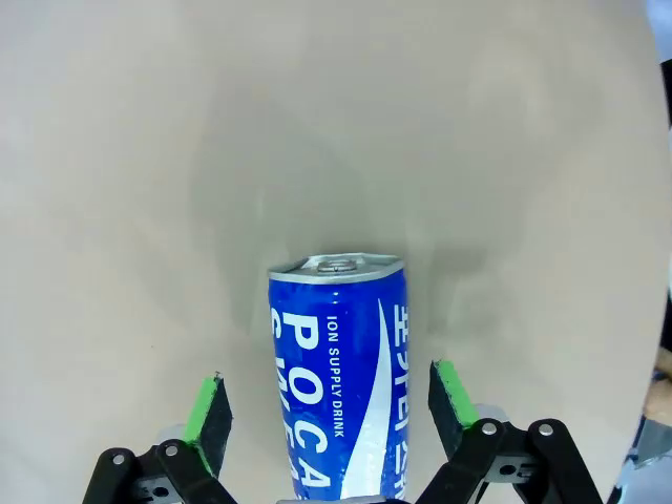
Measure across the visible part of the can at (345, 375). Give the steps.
Real size ≈ 4.7 cm
Endpoints: (277, 377), (408, 375)
Size in pixels = √((408 − 277)² + (377 − 375)²) = 131 px
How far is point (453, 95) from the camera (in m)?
0.158
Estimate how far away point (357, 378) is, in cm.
12.0
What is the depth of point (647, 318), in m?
0.169
